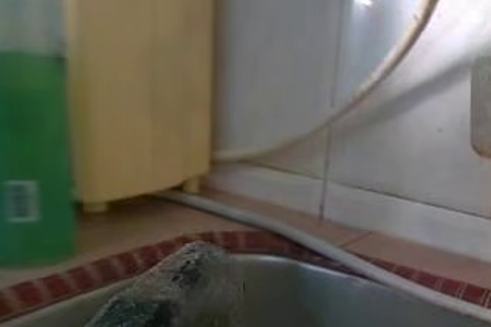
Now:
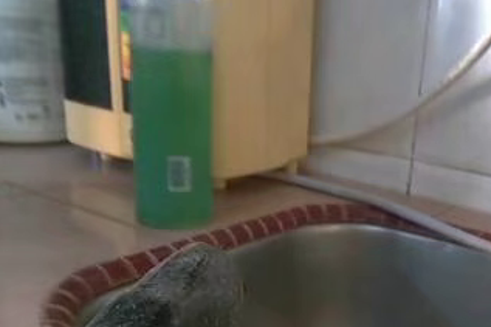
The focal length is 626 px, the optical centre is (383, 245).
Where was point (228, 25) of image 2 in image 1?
[96, 23]
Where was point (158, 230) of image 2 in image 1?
[2, 268]
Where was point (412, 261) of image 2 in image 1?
[318, 297]
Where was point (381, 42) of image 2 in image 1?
[290, 47]
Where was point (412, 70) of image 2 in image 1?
[324, 80]
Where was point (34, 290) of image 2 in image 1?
out of view
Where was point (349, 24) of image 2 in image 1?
[254, 25]
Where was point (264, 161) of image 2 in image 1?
[150, 181]
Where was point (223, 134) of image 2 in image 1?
[93, 151]
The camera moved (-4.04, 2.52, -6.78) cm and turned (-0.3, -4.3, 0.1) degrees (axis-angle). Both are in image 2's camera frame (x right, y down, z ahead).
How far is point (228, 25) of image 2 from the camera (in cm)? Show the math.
Same point in image 1: (96, 23)
Lens distortion: small
Corrected for the turn = (96, 23) rotated by (0.3, 4.3, -0.1) degrees = (150, 27)
Parallax in x = 150 - 228 = -78 px
Pixels from centre = 150 - 383 = -233 px
Depth = (focal length * move right - pixels from centre * move ahead) / parallax = (626 * (-4.04) - (-233) * (-6.78)) / (-78) = (-2529.04 - 1579.74) / (-78) = -4108.78 / (-78) = 52.7 cm
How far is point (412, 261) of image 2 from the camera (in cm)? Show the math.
Same point in image 1: (318, 297)
Lens distortion: small
Corrected for the turn = (318, 297) rotated by (0.3, 4.3, -0.1) degrees = (365, 294)
Parallax in x = 365 - 412 = -47 px
Pixels from centre = 365 - 383 = -18 px
Depth = (focal length * move right - pixels from centre * move ahead) / parallax = (626 * (-4.04) - (-18) * (-6.78)) / (-47) = (-2529.04 - 122.04) / (-47) = -2651.08 / (-47) = 56.4 cm
